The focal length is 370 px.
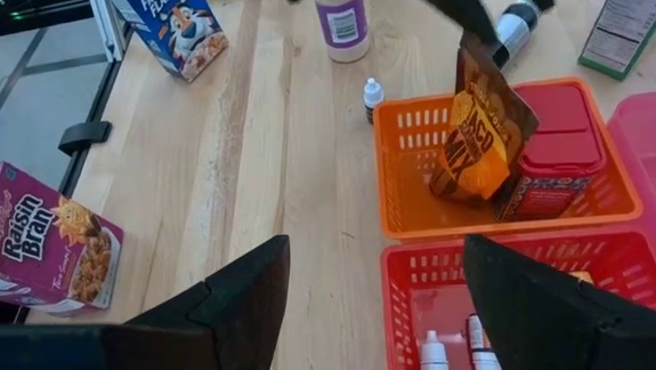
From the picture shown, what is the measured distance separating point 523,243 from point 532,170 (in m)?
0.04

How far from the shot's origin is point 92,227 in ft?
1.02

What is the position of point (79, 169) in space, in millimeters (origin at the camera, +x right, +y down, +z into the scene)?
(-270, -17, 408)

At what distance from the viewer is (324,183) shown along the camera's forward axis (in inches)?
13.00

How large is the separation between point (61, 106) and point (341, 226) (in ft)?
1.33

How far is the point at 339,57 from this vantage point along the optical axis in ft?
1.28

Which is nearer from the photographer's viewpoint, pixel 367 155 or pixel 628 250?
pixel 628 250

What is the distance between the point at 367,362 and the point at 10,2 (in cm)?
72.7

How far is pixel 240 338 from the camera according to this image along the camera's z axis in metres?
0.07

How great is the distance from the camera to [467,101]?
243 mm

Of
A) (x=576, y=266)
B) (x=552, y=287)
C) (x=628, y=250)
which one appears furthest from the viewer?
(x=576, y=266)

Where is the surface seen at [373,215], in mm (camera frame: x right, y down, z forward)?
(38, 25, 305)

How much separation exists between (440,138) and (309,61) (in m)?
0.18

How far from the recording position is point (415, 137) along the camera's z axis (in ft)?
1.01

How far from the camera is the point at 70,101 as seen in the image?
1.550ft

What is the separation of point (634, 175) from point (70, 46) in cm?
66.7

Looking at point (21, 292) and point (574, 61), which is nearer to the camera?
point (21, 292)

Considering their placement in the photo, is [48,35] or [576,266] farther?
[48,35]

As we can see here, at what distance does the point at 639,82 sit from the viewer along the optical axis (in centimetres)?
30.9

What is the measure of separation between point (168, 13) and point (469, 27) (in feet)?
1.05

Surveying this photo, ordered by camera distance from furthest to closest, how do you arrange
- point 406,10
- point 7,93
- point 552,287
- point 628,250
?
point 7,93 > point 406,10 > point 628,250 > point 552,287

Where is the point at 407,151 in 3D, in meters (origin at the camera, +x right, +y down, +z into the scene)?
(0.069, -0.029, 0.318)

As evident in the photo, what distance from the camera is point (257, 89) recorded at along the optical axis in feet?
1.33
